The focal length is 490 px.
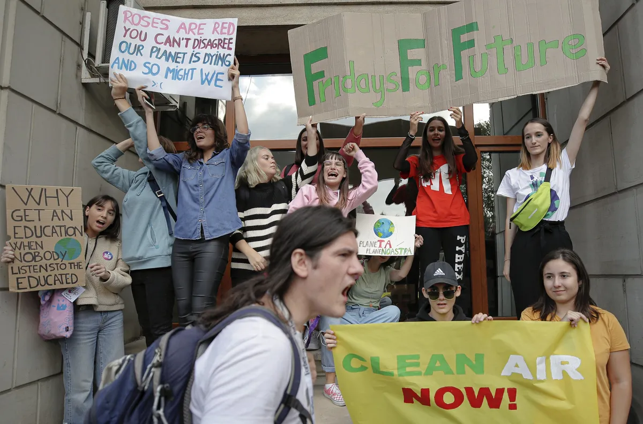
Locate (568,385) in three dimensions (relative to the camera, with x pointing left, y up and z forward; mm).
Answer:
(-1415, -997, 2818)

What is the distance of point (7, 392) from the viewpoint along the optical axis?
3.33 metres

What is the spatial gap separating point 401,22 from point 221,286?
3.26 metres

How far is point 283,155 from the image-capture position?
5.79 metres

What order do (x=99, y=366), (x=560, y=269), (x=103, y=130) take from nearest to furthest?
(x=560, y=269), (x=99, y=366), (x=103, y=130)

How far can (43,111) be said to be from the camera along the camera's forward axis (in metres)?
3.87

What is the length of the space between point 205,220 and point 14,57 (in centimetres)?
182

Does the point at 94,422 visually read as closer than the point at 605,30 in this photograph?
Yes

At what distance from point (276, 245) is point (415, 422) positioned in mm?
1973

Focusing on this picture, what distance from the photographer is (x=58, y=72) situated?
13.5 feet

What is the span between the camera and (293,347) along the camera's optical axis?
126cm

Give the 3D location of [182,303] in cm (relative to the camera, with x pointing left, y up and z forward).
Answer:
(104, -68, 368)

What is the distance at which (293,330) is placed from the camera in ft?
4.57

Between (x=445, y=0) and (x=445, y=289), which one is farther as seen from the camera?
(x=445, y=0)

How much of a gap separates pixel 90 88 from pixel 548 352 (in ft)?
14.2

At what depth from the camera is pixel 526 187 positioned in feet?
13.0

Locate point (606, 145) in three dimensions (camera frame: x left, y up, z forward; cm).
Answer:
(-247, 58, 425)

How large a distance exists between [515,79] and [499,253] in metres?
2.16

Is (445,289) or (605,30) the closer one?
(445,289)

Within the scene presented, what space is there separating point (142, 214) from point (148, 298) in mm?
689

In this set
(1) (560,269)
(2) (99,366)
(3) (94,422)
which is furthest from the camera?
(2) (99,366)

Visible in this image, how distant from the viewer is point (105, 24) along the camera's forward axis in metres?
4.59

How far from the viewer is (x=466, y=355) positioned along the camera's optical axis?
298cm
